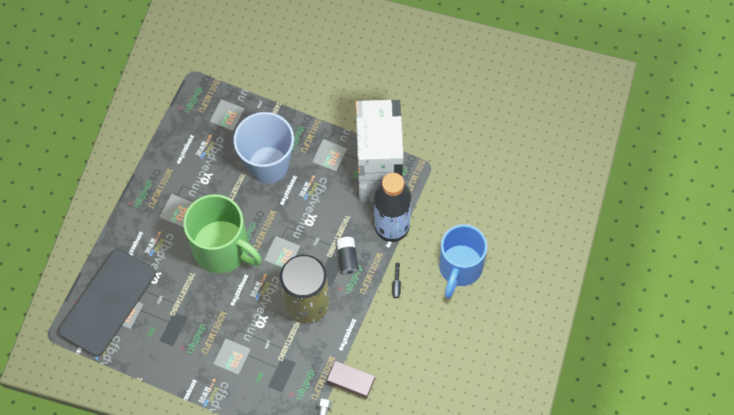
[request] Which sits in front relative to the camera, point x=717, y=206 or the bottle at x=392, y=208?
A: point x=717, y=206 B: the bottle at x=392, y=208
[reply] B
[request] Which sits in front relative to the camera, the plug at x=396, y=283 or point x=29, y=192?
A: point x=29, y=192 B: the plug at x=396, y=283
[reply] B
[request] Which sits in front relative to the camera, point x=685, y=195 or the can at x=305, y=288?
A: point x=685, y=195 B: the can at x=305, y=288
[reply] B
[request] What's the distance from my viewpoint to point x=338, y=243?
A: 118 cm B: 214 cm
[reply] B
